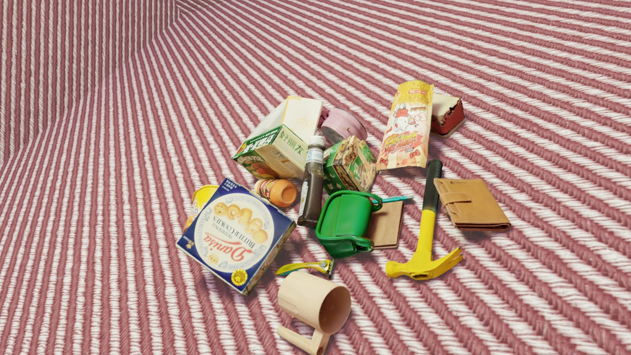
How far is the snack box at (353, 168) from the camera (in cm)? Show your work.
Endpoints: (353, 135), (353, 190)
Actual size ≈ 12.7 cm
Size in the image = 190 - 135 = 55 px
Focal length ≈ 450 px
Depth = focal length · actual size / size in the image = 450 · 12.7 / 55 = 103.9 cm
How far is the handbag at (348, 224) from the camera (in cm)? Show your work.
Endpoints: (345, 190), (345, 257)
Actual size ≈ 13.4 cm
Size in the image = 257 - 190 = 67 px
Depth = focal length · actual size / size in the image = 450 · 13.4 / 67 = 90.0 cm
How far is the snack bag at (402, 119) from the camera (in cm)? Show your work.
Endpoints: (411, 80), (402, 168)
Actual size ≈ 20.0 cm
Size in the image = √((411 - 402)² + (168 - 80)²) = 88 px
Depth = focal length · actual size / size in the image = 450 · 20.0 / 88 = 102.3 cm
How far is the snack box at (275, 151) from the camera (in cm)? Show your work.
Endpoints: (233, 156), (307, 155)
Actual size ≈ 17.8 cm
Size in the image = √((307 - 233)² + (156 - 155)²) = 74 px
Depth = focal length · actual size / size in the image = 450 · 17.8 / 74 = 108.2 cm
